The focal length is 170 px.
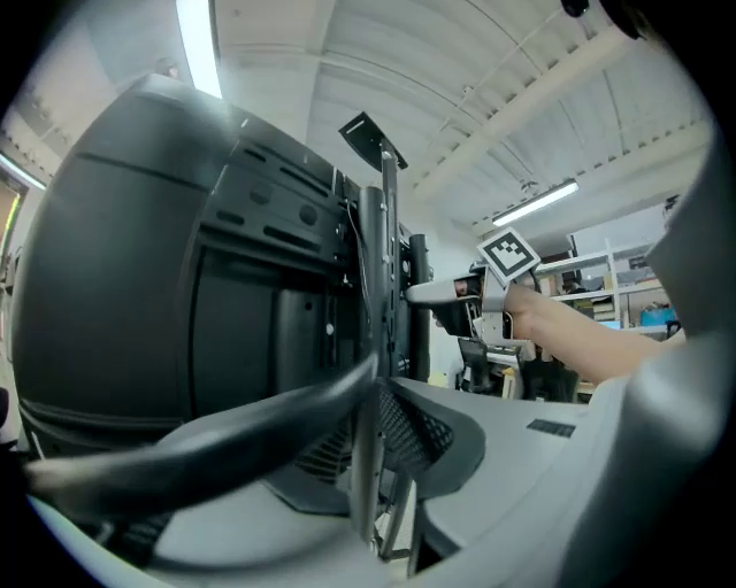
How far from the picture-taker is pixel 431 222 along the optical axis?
2443 millimetres

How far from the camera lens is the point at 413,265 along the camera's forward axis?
0.44 m

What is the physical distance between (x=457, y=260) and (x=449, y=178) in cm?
131.5

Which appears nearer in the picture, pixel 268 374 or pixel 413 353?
pixel 268 374

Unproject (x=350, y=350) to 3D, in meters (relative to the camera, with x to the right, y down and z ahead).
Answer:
(-0.029, 0.118, 0.324)

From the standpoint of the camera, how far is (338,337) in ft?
1.01

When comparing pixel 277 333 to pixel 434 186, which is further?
pixel 434 186

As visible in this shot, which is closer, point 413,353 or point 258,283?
point 258,283

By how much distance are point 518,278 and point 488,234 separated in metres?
4.10

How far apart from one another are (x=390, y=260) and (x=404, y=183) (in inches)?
91.04

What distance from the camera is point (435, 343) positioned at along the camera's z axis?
2140 millimetres

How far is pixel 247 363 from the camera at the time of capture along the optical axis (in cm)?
20.9

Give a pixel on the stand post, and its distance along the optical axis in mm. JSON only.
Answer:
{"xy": [372, 343], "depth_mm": 241}

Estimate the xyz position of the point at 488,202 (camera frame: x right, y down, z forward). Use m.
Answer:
(1.981, -1.418, 2.284)

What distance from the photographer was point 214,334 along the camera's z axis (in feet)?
0.59

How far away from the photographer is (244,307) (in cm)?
21.7

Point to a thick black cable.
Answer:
(229, 432)

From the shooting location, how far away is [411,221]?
222.4 cm

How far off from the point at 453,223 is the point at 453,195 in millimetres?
620
